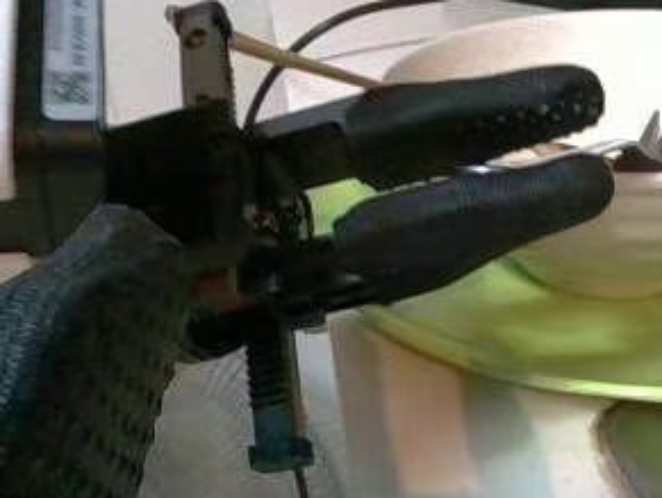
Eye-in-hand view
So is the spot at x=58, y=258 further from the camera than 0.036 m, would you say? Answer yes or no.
yes
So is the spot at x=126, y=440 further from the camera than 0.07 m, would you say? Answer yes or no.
yes
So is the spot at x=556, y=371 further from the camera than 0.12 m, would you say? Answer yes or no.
yes
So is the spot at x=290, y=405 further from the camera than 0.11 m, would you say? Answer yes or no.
yes
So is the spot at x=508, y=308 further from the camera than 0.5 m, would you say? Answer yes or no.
no
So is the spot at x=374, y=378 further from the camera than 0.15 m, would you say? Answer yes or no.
yes
